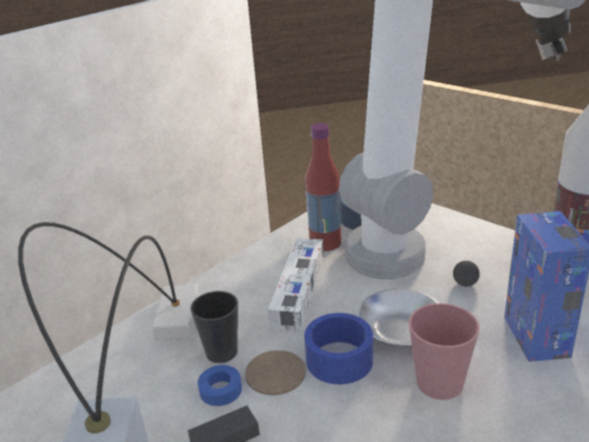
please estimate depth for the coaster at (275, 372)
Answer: 0.884 m
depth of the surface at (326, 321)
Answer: 0.911 m
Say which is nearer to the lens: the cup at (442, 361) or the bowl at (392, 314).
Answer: the cup
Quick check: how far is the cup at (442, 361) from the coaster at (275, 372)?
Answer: 0.236 m
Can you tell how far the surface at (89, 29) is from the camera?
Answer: 1.171 m
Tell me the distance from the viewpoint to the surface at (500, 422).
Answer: 0.788 m
